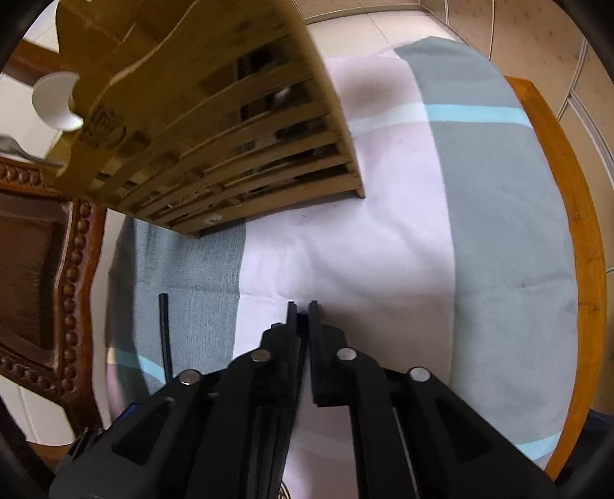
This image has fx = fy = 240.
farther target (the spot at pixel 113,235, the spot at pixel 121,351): spot at pixel 113,235
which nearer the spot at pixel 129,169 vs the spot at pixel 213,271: spot at pixel 129,169
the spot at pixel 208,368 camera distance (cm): 14.2
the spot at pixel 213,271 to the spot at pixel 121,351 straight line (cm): 15.8
